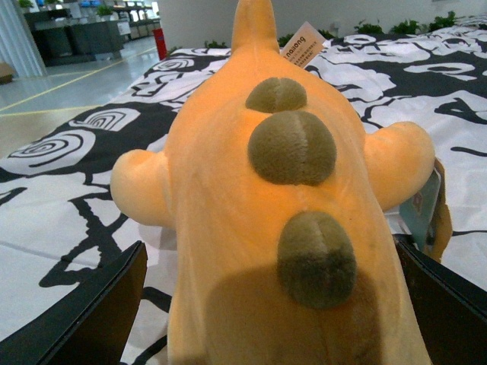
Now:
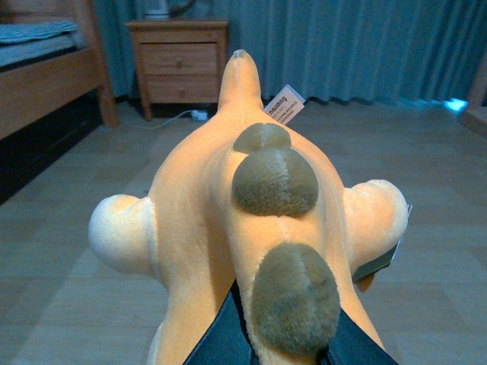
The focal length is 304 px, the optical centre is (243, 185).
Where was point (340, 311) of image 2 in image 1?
on the gripper
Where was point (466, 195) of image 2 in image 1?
out of view
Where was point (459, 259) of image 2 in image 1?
out of view
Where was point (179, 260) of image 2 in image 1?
moved
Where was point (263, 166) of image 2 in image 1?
moved
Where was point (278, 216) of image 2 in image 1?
moved
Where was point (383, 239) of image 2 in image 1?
moved
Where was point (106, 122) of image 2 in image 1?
hidden
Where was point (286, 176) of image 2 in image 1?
moved
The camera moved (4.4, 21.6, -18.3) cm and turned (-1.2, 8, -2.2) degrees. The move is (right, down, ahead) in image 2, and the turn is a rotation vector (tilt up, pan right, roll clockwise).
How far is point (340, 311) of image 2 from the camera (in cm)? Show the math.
Same point in image 1: it moves with the camera, so can't triangulate
Depth by eye: about 6.2 cm
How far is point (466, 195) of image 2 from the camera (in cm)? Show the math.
Same point in image 1: out of view, so can't triangulate
Depth by eye: about 105.7 cm
